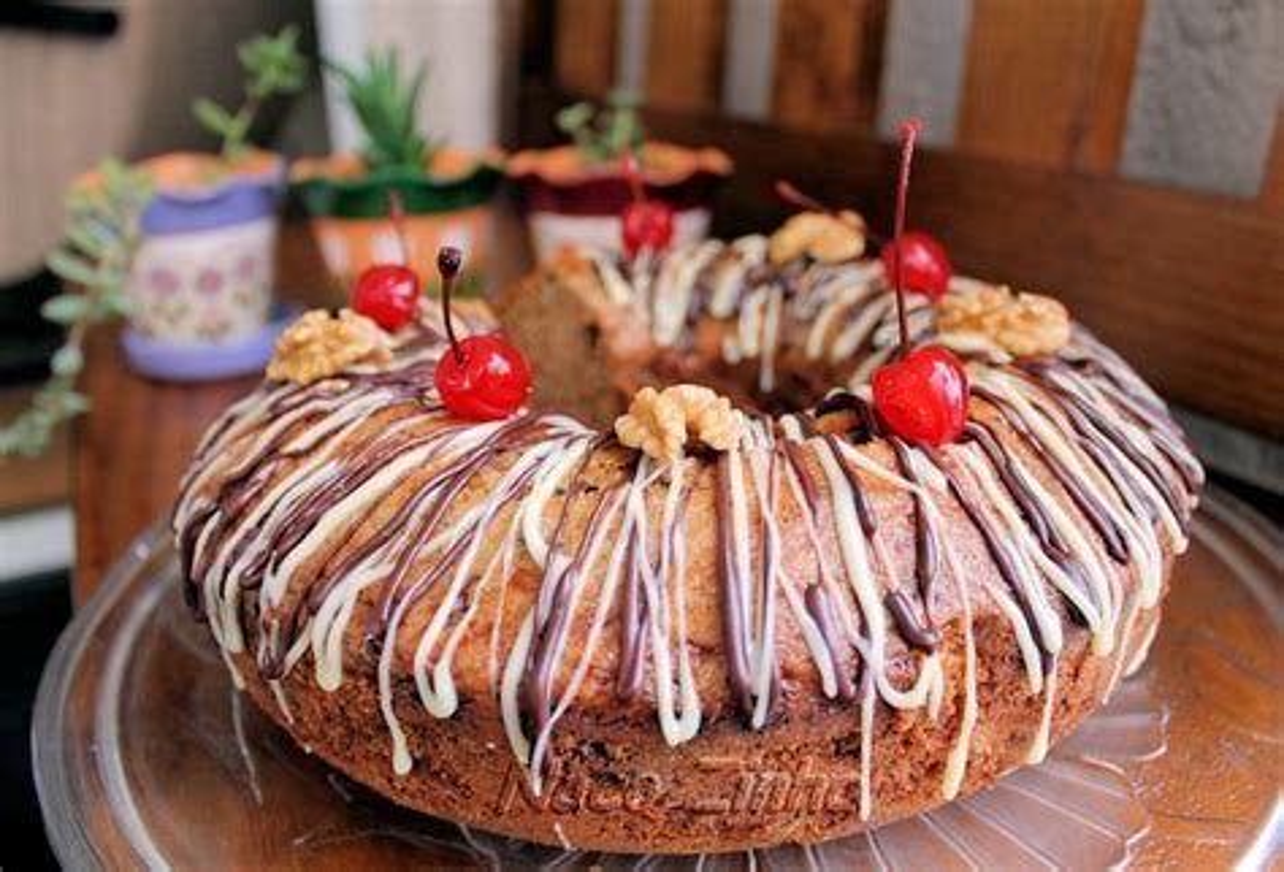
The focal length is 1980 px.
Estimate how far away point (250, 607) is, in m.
0.469
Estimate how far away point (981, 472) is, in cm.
46.2
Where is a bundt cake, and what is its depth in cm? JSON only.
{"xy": [686, 551], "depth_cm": 44.4}
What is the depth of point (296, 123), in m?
1.043
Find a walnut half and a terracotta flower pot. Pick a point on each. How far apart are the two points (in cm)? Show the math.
Walnut half: pixel (1006, 320), depth ≈ 52.0 cm
Terracotta flower pot: pixel (204, 266), depth ≈ 77.1 cm
Difference in the image plane ≈ 26.9 cm
Depth difference = 77.1 − 52.0 = 25.1 cm
Distance = √(difference in the image plane² + depth difference²) = √(26.9² + 25.1²) = 36.8 cm
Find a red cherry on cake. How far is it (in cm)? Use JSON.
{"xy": [925, 369], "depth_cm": 46.2}
